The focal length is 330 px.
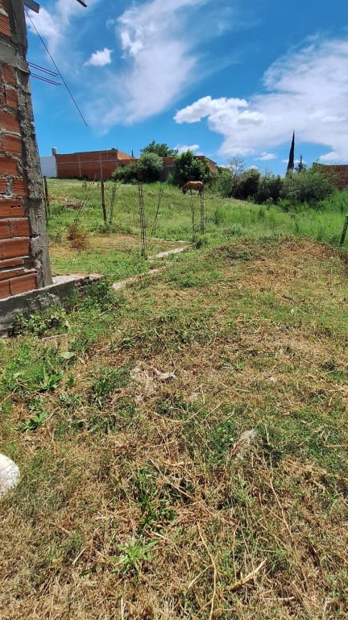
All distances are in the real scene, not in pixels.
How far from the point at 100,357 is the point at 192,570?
1843mm

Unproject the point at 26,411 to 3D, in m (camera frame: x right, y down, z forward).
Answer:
(-0.98, 0.68, 2.27)

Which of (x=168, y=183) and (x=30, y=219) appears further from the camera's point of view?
(x=168, y=183)

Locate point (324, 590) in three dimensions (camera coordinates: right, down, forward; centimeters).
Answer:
(59, 109, 129)

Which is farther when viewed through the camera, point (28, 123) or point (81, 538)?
point (28, 123)

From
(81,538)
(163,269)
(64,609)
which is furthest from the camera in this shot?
(163,269)

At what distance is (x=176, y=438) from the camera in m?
2.00

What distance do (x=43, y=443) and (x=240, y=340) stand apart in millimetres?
1962

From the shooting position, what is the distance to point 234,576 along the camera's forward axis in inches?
52.2

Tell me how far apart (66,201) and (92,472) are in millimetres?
14443

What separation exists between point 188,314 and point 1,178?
87.8 inches

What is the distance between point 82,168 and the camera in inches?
1045

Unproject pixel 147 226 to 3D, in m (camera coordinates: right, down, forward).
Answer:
(-0.94, -2.98, 11.68)

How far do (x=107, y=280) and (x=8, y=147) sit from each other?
6.33 ft

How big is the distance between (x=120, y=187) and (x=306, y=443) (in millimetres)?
18994

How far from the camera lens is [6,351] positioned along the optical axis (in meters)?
2.88

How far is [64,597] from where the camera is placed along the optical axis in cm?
126

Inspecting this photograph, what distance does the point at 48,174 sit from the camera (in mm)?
28250

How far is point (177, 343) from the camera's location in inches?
125

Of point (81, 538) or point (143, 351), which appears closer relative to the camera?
point (81, 538)

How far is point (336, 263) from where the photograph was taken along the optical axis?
684 centimetres

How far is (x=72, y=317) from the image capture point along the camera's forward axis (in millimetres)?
3699

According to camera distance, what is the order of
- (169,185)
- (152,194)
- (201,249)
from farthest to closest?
(169,185) → (152,194) → (201,249)
